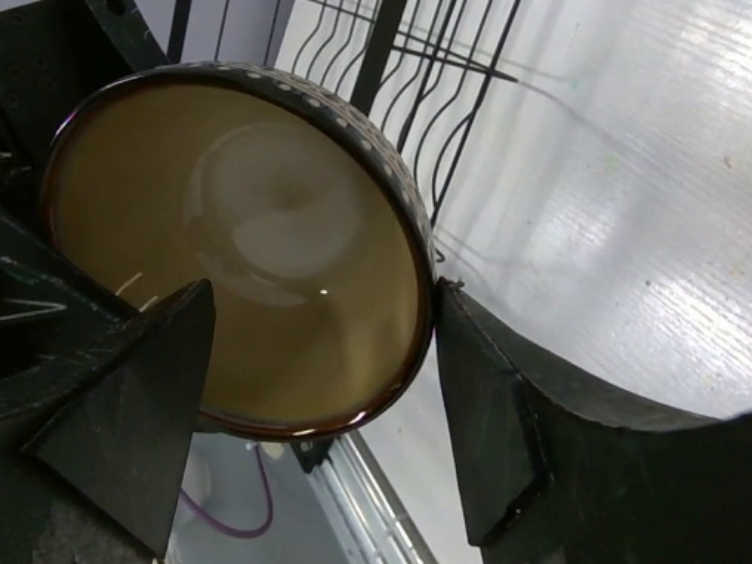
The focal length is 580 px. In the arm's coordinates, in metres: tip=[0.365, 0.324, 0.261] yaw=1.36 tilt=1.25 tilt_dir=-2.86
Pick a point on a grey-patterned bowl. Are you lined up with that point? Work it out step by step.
Grey-patterned bowl: pixel (237, 176)
Going straight down, the gripper lands at: (371, 293)
Offset right in the image ≈ -0.022 m
Offset up in the image ≈ 0.032 m
Image right, in the arm's axes = (cos(yaw), sin(yaw)) = (cos(1.36), sin(1.36)) = (0.209, 0.978)
Image up, in the arm's axes = (-sin(yaw), cos(yaw)) = (-0.978, 0.209)
Move = offset right * image right + offset up * image up = -0.022 * (0.209, 0.978) + 0.032 * (-0.978, 0.209) = (-0.036, -0.015) m
Target = tip + move = (0.365, 0.324) + (-0.036, -0.015) = (0.329, 0.309) m
Distance to move = sqrt((-0.036)^2 + (-0.015)^2) = 0.039 m
Lined up (within 0.02 m)? 0.039 >= 0.02, so no
